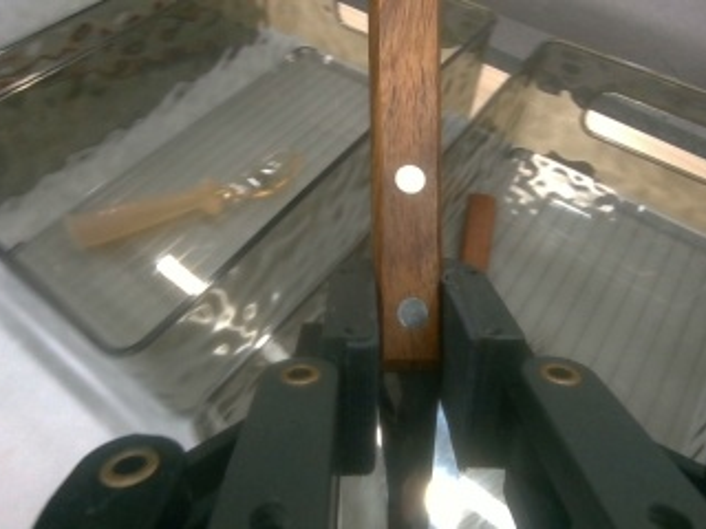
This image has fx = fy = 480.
- distance camera to the riveted brown handle at 407,188 (cm): 8.4
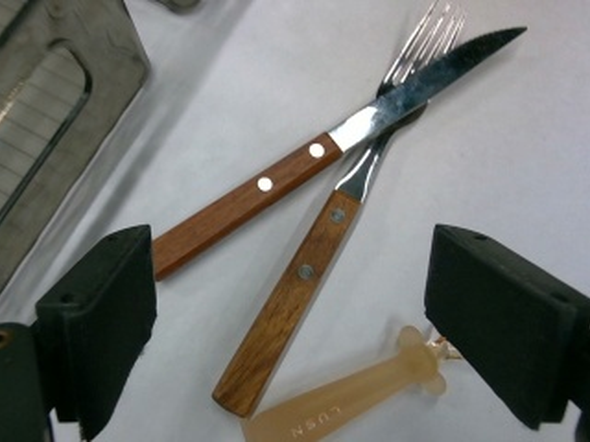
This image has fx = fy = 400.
- distance camera to the spot at 238,135 (cm): 18.7
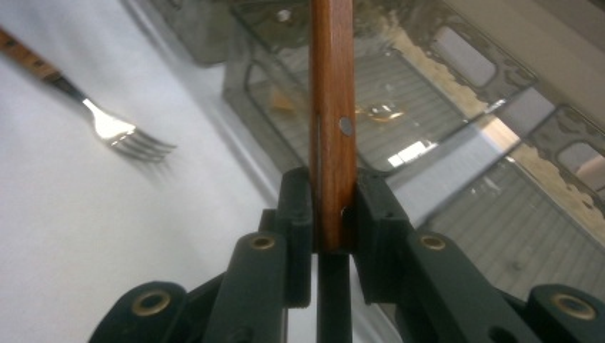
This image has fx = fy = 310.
- distance camera to the handle at 331,86 (cm): 8.1
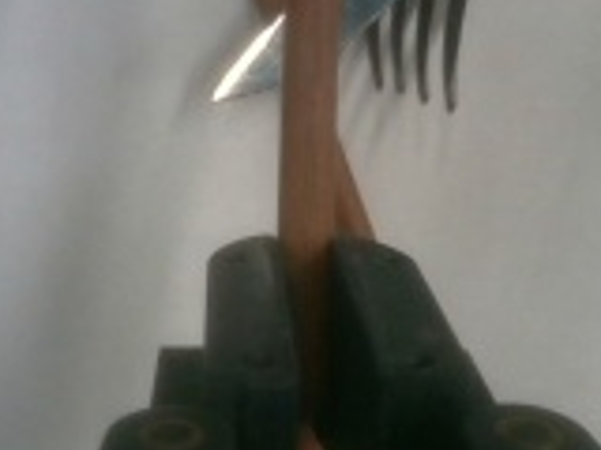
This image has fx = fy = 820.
- distance camera to the brown chopstick at 309,80 (cm): 8.7
